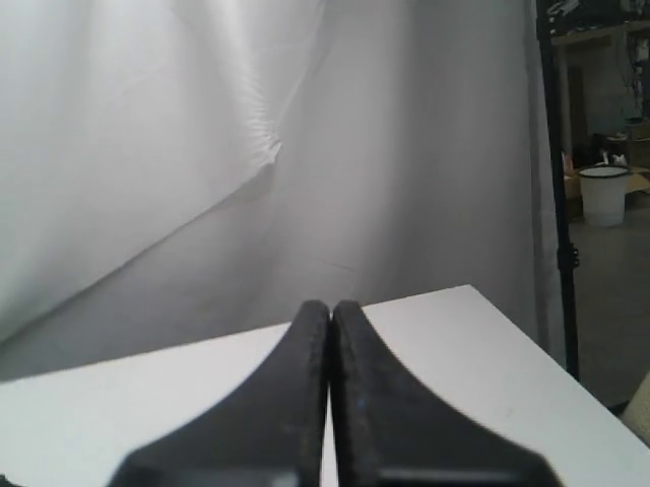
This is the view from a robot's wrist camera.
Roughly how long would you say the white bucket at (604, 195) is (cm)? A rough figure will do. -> approx. 32 centimetres
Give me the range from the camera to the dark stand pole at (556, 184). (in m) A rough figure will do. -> approx. 0.92 metres
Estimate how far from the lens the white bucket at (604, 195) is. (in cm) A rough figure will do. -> approx. 250 centimetres
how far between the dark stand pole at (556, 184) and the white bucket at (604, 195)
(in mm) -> approx. 1859 millimetres
